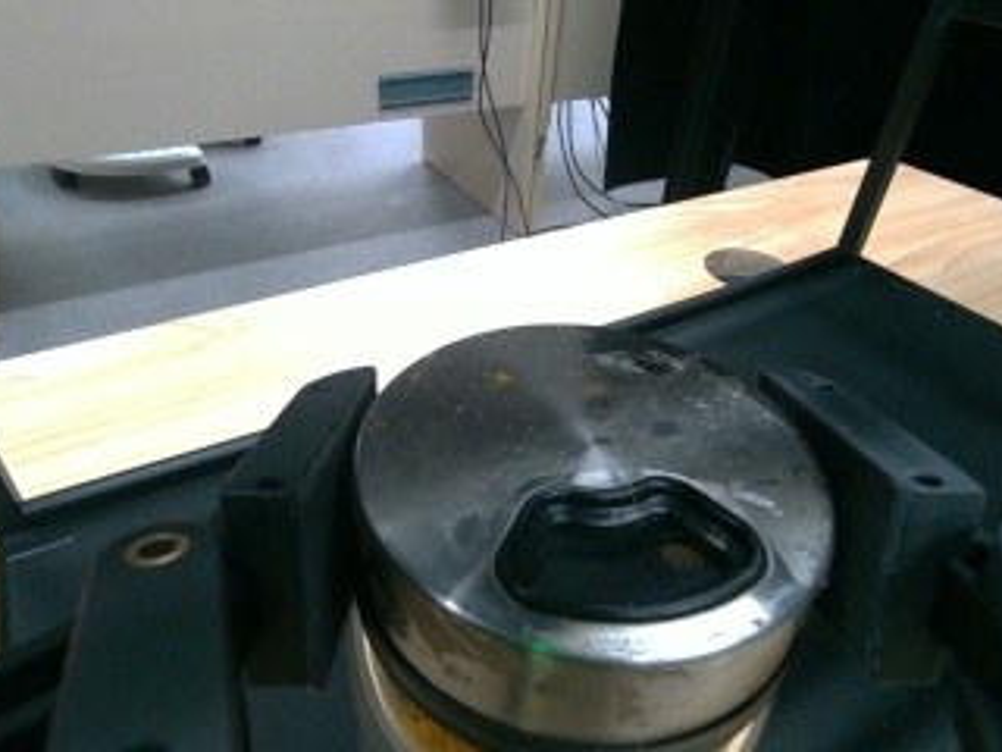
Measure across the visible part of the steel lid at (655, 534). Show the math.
Real span ≈ 4.9 cm
Endpoints: (364, 534), (831, 534)
Span in pixels = 831 − 364 = 467 px
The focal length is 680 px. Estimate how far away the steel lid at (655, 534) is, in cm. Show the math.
Distance = focal length × real span / span in pixels = 680 × 4.9 / 467 = 7.1 cm
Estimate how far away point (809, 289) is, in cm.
31.9
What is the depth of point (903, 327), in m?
0.298
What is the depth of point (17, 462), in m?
0.227
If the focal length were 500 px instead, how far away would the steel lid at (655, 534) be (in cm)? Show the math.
Distance = focal length × real span / span in pixels = 500 × 4.9 / 467 = 5.2 cm
